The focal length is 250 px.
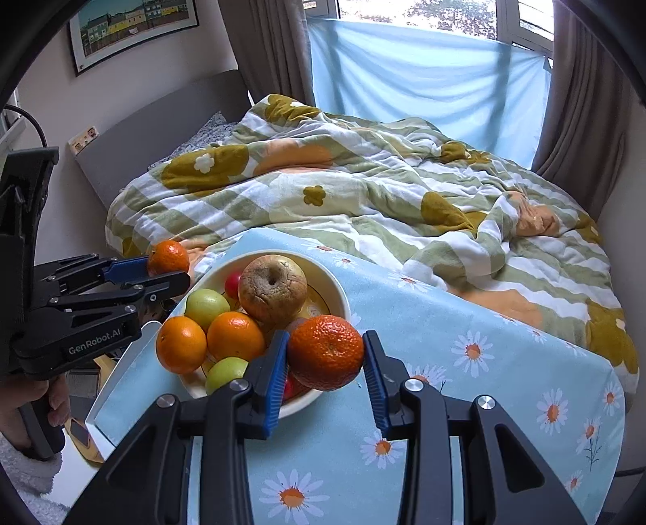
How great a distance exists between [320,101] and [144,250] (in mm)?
1296

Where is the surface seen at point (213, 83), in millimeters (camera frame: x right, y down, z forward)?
(-626, -1095, 983)

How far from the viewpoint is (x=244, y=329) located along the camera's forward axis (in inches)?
8.67

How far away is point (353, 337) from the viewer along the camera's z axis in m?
0.11

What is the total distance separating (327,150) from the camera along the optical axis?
0.75m

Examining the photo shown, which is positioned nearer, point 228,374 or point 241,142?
point 228,374

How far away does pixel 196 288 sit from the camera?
280 mm

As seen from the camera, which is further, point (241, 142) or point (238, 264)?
point (241, 142)

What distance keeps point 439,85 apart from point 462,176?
0.65 meters

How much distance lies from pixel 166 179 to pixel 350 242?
2.308ft

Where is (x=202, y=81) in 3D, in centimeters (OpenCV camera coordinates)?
(-66.7, -107.4, 92.8)

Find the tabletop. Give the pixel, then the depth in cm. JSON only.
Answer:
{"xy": [464, 388], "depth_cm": 21.0}

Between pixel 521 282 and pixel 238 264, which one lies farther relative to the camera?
pixel 521 282

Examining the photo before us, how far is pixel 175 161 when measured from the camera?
2.356 feet

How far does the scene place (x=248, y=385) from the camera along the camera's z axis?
75mm

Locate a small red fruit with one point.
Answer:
(233, 284)

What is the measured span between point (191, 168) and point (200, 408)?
0.90 meters

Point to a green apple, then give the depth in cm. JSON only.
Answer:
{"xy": [207, 304], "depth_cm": 24.4}

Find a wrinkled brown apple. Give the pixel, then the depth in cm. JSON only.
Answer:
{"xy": [273, 287], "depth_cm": 23.8}

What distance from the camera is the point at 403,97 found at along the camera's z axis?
103.8cm

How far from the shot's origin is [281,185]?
0.69m
